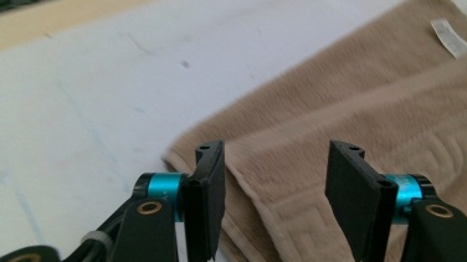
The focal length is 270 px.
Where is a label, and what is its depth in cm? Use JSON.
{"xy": [456, 45], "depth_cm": 26.8}
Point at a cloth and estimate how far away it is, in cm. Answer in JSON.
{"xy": [398, 70], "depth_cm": 24.6}
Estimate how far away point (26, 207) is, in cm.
16.2
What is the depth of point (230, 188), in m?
0.18
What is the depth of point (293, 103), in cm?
21.6
